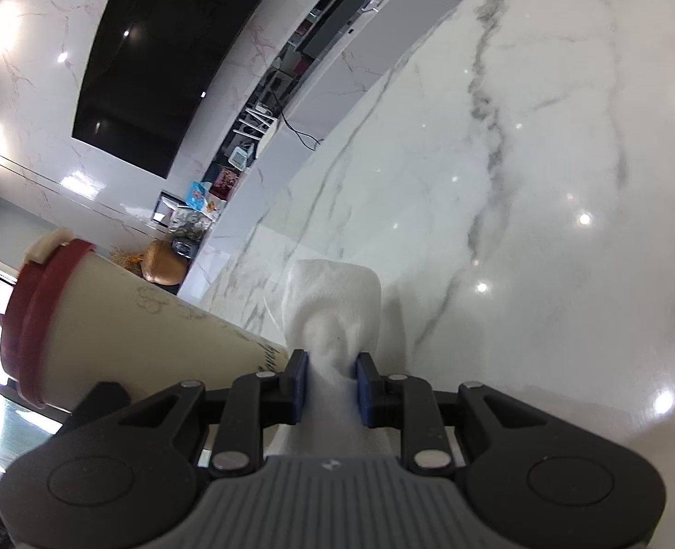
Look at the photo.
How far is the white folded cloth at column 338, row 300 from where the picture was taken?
13.8 cm
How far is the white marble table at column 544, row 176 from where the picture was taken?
12.5 cm
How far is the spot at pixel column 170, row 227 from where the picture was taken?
204.9 cm
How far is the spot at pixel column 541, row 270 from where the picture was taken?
11.3 cm
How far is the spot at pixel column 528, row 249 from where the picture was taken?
12.1 cm
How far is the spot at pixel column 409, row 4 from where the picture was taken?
89.1 cm
